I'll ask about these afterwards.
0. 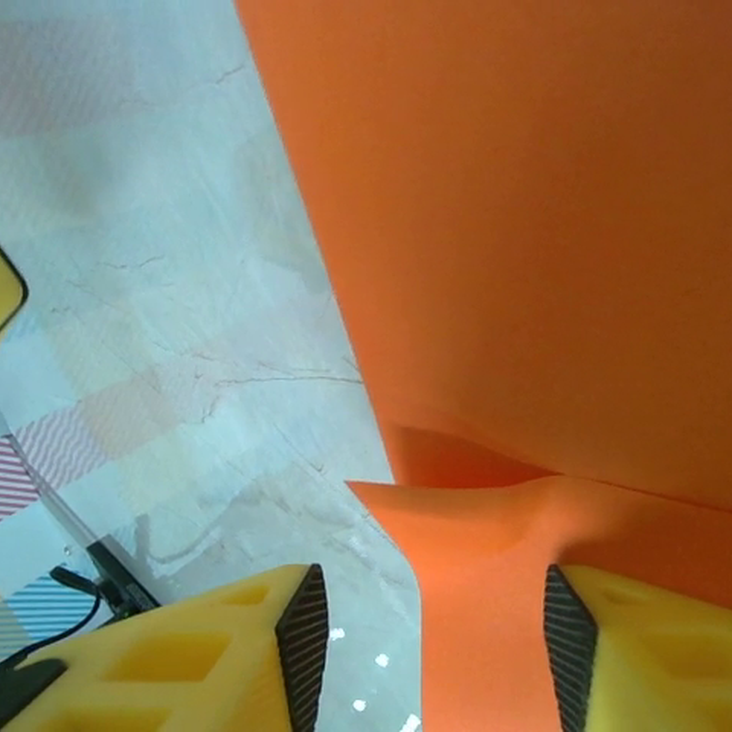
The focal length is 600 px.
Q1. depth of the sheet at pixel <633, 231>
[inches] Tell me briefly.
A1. 2.4 inches or so.

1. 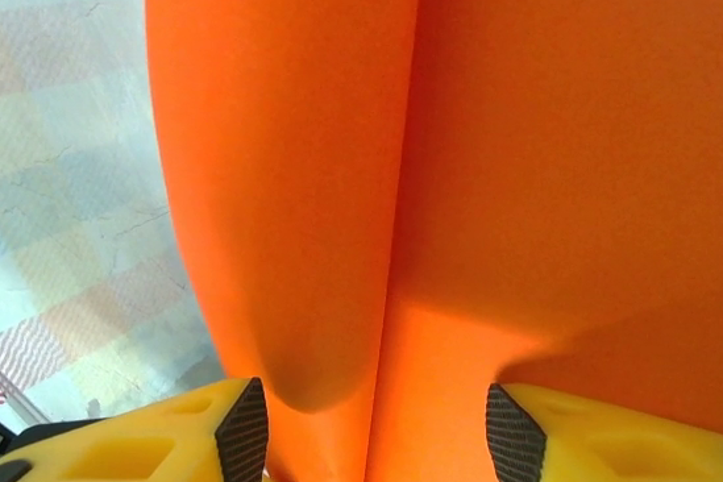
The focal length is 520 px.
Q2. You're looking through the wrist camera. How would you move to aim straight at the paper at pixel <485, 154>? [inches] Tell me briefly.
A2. 0.5 inches to the right and 1.9 inches up, roughly.

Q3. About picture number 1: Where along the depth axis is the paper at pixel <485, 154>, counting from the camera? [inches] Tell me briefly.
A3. Roughly 2.8 inches.

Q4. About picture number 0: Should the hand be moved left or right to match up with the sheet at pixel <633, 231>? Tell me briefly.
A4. That's right.

